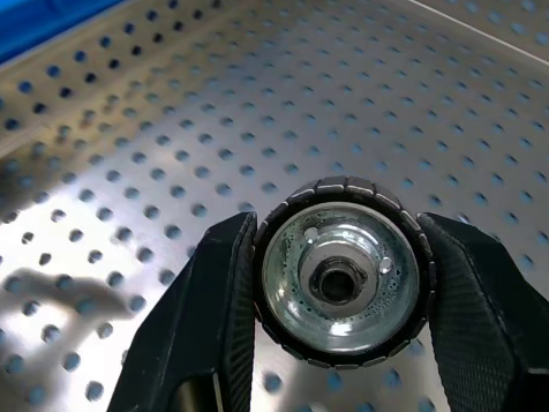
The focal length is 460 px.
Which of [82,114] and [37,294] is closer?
[37,294]

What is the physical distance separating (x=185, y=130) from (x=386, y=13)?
0.511 feet

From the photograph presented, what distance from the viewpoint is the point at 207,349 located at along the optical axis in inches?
2.43

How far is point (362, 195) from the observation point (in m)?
0.088

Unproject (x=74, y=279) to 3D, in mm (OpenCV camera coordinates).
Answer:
(-83, 31, 192)

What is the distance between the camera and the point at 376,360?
0.295 ft

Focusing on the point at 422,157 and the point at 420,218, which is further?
the point at 422,157

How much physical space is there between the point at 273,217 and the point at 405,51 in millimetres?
213

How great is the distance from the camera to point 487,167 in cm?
21.6

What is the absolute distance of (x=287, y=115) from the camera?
23.7 cm

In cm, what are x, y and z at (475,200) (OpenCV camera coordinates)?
(9.2, -0.3, 20.6)

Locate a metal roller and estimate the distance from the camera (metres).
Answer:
(340, 285), 0.090 metres

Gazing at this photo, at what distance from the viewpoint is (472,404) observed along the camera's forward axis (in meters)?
0.070

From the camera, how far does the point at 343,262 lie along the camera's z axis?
89 mm

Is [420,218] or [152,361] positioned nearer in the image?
[152,361]

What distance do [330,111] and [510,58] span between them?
4.69 inches

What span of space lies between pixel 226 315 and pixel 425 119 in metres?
0.198

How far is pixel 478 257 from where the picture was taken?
0.242ft
